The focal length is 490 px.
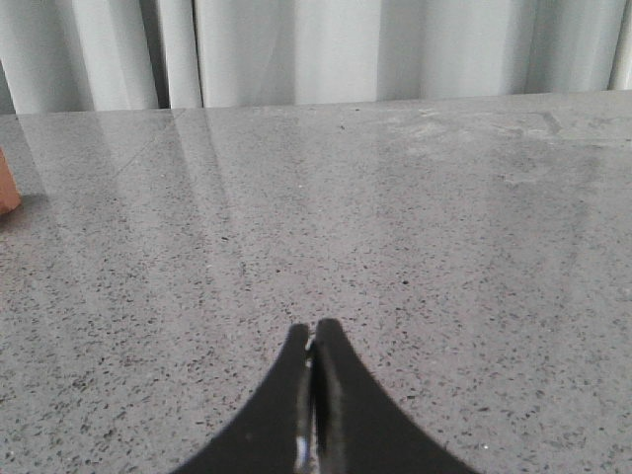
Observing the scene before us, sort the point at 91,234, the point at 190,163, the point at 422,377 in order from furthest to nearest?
the point at 190,163, the point at 91,234, the point at 422,377

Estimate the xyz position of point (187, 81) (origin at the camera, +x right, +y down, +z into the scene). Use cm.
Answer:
(-16.4, -18.8, 63.7)

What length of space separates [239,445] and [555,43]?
688mm

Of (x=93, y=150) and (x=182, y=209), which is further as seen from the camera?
(x=93, y=150)

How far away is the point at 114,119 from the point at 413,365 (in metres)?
0.533

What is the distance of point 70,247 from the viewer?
12.92 inches

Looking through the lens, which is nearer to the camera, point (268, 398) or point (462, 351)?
point (268, 398)

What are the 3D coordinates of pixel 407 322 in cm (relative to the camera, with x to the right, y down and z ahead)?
(4.7, 4.8, 24.3)

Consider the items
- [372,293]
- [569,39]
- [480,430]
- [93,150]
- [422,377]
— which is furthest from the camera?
[569,39]

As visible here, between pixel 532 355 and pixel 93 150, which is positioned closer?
pixel 532 355

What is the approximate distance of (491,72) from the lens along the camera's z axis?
628mm

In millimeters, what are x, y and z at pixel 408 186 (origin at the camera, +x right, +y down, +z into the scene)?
(78, -32, 394)

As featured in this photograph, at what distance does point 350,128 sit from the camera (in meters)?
0.540

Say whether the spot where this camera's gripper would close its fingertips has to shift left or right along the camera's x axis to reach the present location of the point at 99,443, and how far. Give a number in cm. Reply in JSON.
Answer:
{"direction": "left", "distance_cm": 8.5}

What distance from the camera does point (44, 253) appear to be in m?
0.323

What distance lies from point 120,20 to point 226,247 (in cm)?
42.8

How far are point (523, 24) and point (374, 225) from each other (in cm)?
42.8

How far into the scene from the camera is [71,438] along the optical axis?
191 mm

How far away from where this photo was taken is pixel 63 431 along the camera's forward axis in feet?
0.640

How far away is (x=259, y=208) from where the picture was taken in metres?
0.368

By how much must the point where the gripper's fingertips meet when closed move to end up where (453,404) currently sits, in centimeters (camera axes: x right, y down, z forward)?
(5.4, 4.0, 8.1)

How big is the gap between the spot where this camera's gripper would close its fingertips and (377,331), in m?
0.127

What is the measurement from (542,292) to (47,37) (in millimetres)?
672

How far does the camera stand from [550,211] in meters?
0.341

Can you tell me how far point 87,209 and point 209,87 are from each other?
12.29 inches

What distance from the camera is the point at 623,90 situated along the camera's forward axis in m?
0.623

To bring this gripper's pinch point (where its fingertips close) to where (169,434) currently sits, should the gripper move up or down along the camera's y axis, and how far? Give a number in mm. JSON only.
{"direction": "down", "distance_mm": 49}
